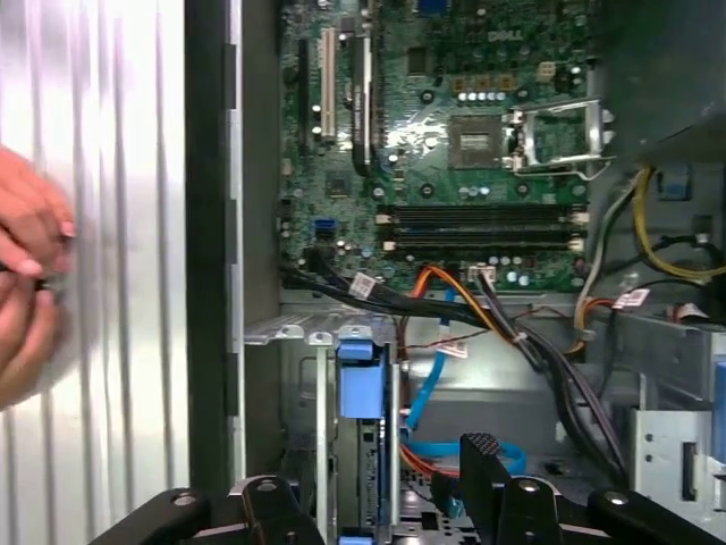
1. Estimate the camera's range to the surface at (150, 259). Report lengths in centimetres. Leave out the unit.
40.6
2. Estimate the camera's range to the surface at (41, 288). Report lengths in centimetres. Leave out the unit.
39.2
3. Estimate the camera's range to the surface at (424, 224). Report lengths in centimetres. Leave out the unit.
35.6
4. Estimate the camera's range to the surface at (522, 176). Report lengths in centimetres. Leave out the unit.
35.5
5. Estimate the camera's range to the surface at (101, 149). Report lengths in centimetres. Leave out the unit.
40.7
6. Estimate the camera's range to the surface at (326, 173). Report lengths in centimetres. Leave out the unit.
36.8
